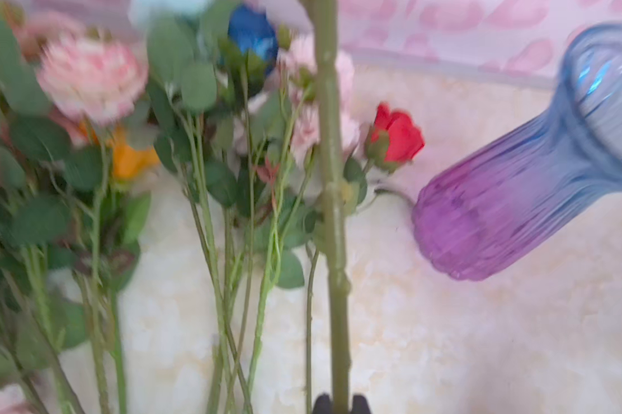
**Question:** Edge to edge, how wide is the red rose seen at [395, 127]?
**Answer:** 5.3cm

